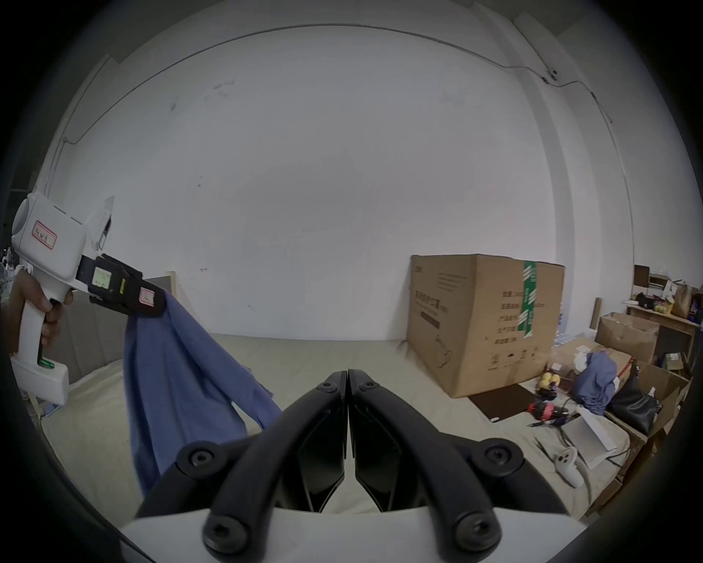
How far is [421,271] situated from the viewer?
101.7 centimetres

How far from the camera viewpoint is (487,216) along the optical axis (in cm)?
115.6

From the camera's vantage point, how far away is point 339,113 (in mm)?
1028

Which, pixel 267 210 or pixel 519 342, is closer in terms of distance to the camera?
pixel 519 342

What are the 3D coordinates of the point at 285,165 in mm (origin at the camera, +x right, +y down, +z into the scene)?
(-388, -676, 1052)

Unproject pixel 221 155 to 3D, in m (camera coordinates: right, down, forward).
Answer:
(-0.837, -0.815, 1.007)

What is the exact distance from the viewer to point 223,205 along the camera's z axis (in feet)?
3.45

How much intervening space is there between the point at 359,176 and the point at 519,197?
1.22 m

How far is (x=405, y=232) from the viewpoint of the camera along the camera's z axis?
1.14 meters

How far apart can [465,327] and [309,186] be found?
1034mm

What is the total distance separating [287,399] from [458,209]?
1.33 metres

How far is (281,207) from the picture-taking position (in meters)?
1.08

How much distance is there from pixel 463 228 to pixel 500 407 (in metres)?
1.02

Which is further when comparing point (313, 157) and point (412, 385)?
point (313, 157)

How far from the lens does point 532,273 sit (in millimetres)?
565

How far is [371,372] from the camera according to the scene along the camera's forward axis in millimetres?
807

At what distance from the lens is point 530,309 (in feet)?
1.90

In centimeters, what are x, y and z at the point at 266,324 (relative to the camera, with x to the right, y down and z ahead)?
(-50.3, 24.7, 114.7)

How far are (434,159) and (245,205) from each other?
117.8cm

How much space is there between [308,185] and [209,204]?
639 mm
